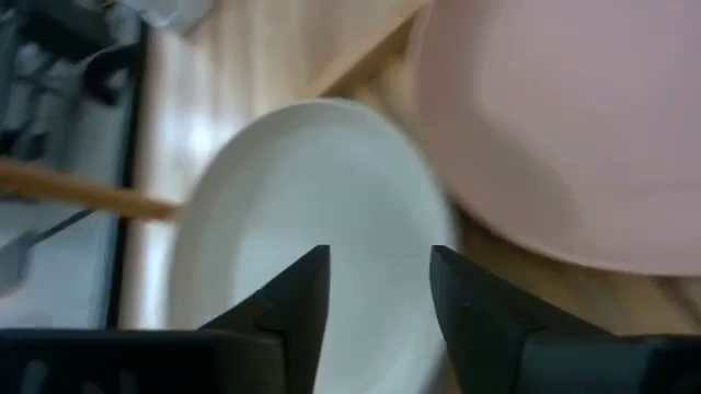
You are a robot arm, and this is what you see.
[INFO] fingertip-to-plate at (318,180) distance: 13.6 centimeters
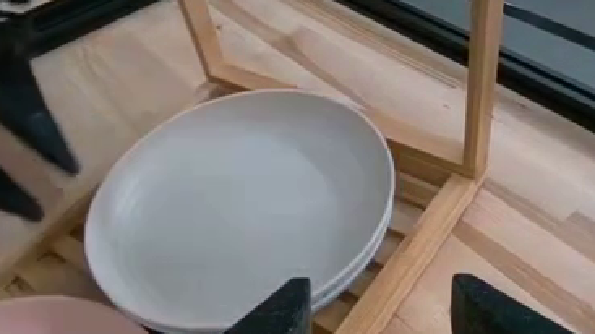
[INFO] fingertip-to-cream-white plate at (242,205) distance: 27.0 centimeters
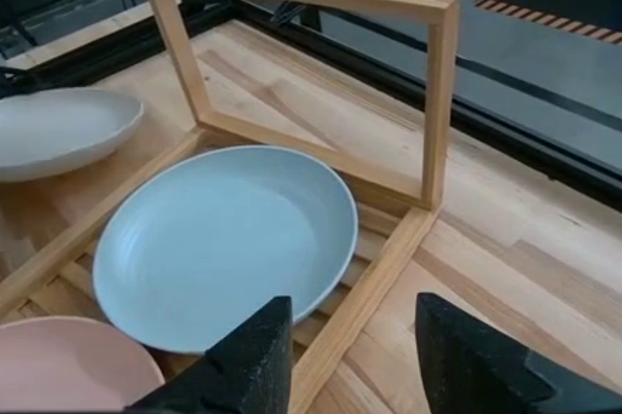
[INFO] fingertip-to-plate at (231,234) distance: 27.0 centimeters
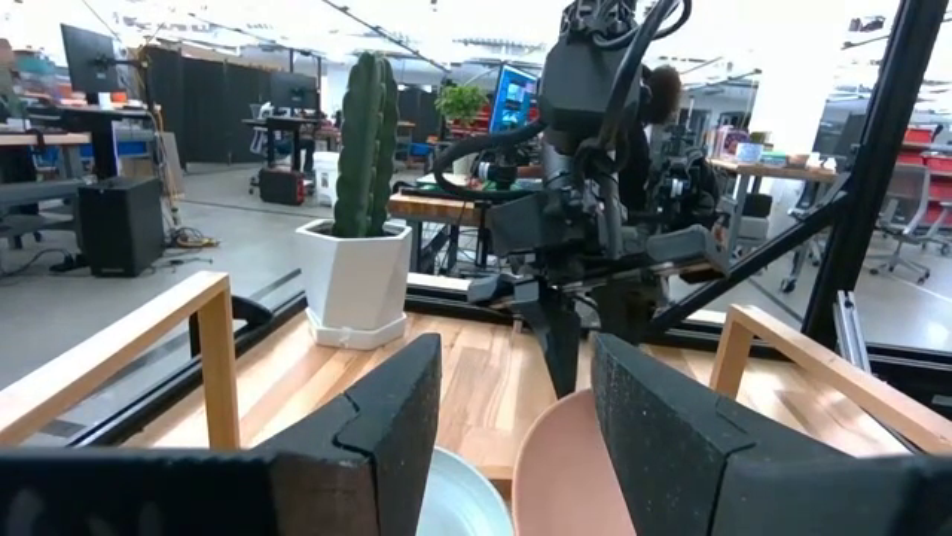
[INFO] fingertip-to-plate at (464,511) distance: 27.1 centimeters
